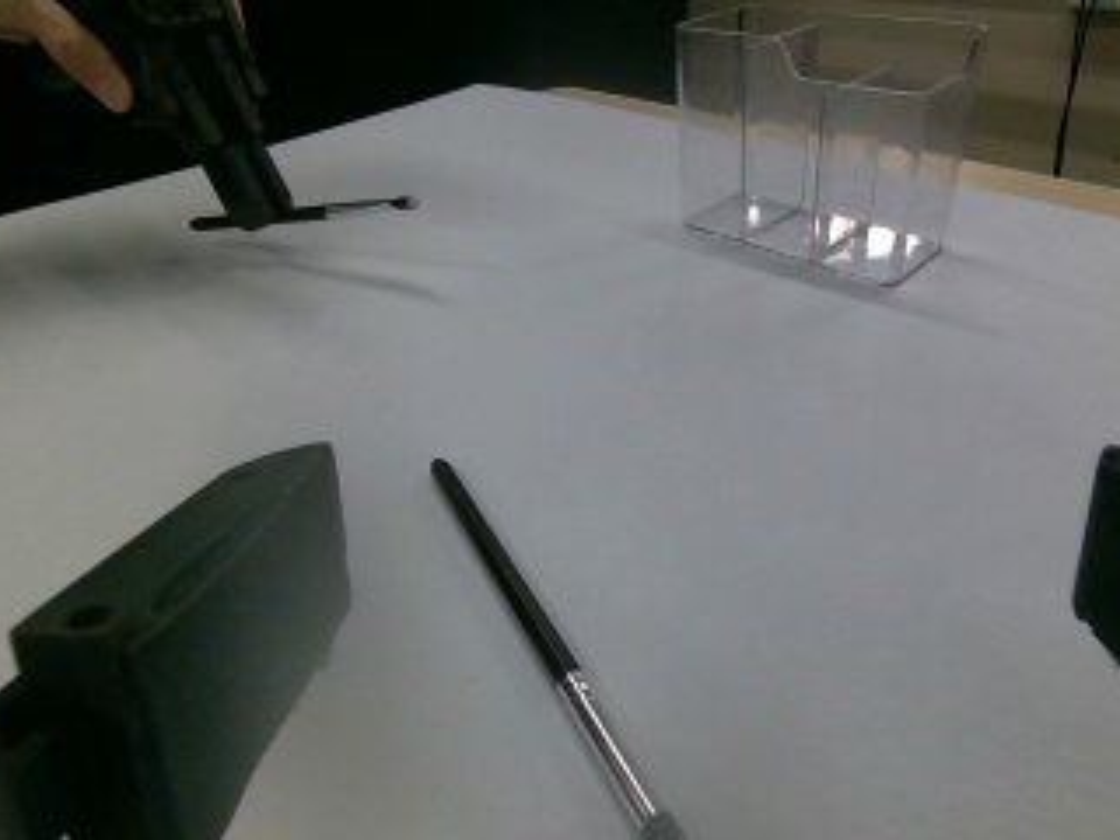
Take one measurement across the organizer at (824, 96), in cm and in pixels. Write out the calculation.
Real size: about 13.1 cm
Opposite edges: (681, 127), (959, 158)
Size in the image = sqrt((959 - 681)^2 + (158 - 127)^2) = 280 px
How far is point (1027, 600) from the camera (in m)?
0.204
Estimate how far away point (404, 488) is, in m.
0.256
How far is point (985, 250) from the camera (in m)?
0.371
